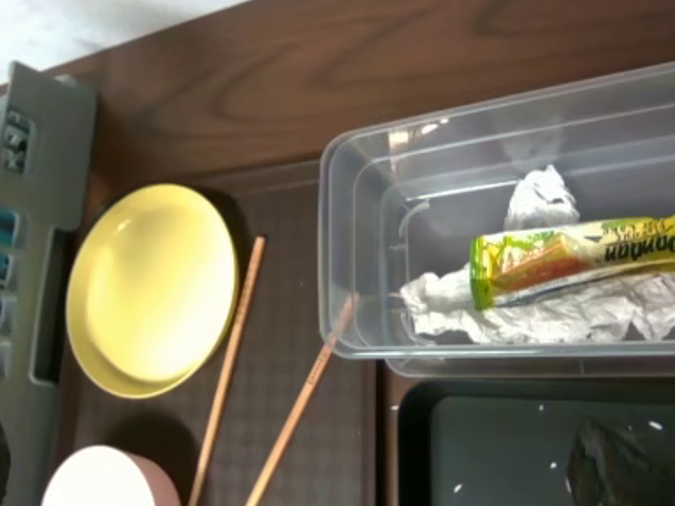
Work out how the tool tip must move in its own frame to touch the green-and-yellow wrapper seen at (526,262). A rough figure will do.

14 centimetres to the right, 7 centimetres down, 23 centimetres forward

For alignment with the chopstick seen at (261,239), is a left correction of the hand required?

yep

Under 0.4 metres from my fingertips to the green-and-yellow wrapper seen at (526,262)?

yep

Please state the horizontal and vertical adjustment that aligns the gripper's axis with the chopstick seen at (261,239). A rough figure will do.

2 centimetres to the left, 11 centimetres down

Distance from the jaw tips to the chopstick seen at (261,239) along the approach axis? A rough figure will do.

approx. 35 centimetres

